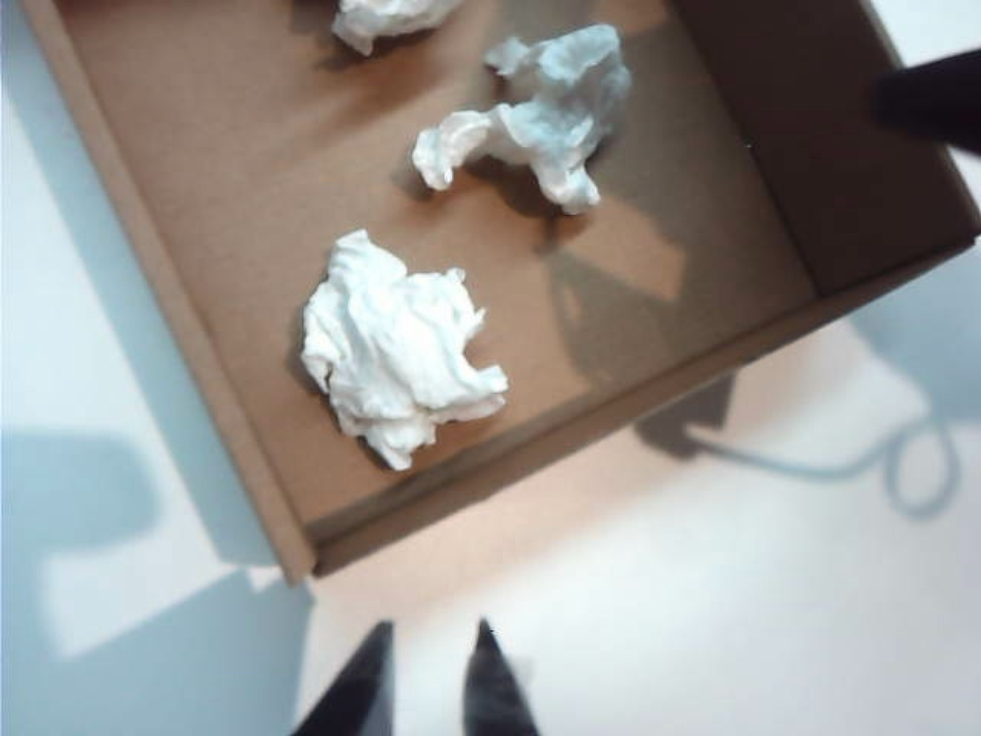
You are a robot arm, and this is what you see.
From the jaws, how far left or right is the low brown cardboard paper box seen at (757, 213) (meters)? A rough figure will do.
0.10 meters right

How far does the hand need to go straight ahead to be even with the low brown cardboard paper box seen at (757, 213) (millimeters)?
180 millimeters

